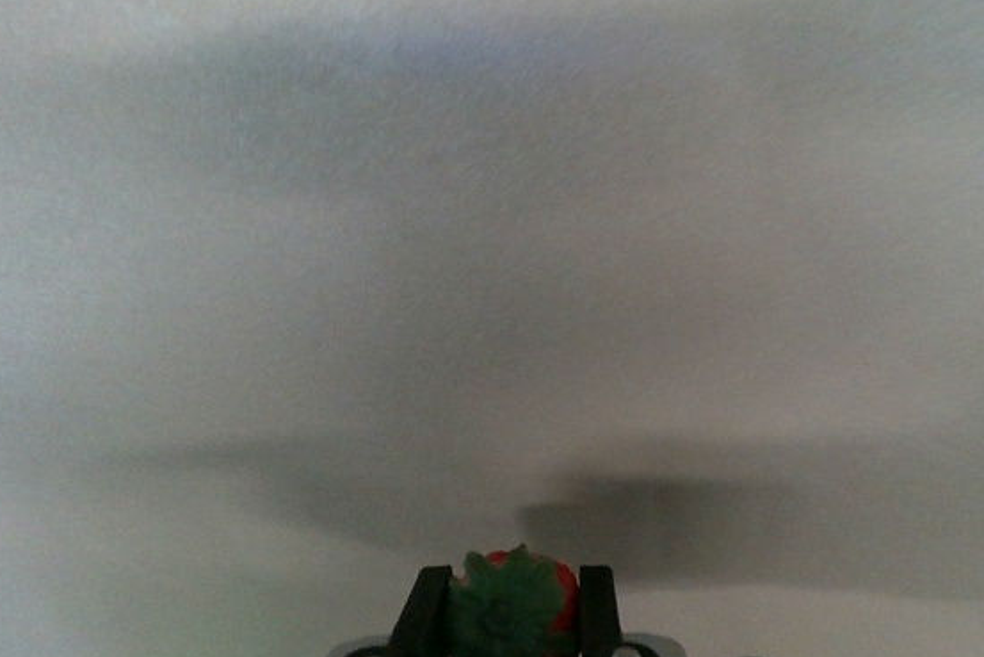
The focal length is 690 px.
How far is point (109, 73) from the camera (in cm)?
14.7
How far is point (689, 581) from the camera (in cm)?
17.7
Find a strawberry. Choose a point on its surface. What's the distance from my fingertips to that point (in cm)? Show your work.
Where the fingertips would meet: pixel (516, 604), depth: about 16.4 cm
Strawberry: pixel (511, 613), depth: about 13.5 cm
Forward = object depth - fingertip depth = 13.5 - 16.4 = -2.9 cm
Right of the fingertips: about 0.1 cm
Down from the fingertips: about -0.9 cm
Distance = sqrt(forward^2 + right^2 + down^2) = sqrt((-2.9)^2 + 0.1^2 + (-0.9)^2) = 3.0 cm
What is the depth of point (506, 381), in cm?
16.2
